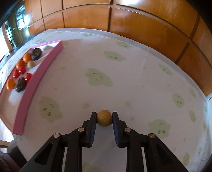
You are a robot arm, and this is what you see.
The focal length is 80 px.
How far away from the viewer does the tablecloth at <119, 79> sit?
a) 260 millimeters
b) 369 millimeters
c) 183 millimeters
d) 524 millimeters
c) 183 millimeters
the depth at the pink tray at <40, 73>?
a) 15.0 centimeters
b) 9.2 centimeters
a) 15.0 centimeters
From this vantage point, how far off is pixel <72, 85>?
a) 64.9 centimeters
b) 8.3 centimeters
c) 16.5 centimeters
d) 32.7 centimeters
c) 16.5 centimeters
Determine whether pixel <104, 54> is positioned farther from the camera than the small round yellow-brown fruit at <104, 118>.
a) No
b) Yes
b) Yes
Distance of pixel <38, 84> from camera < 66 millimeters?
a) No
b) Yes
a) No
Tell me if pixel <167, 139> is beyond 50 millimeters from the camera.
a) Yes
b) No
a) Yes
